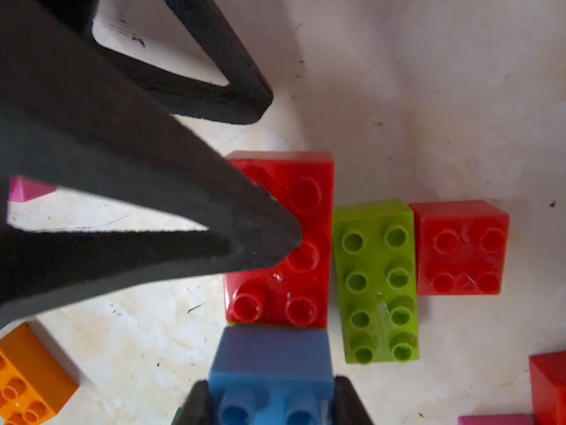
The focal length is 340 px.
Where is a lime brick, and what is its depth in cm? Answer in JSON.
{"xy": [372, 234], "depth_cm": 12.6}
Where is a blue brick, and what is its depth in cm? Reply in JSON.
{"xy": [270, 378], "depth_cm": 7.9}
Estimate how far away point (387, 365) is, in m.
0.165
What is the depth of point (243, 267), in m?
0.084
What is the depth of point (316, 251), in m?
0.088
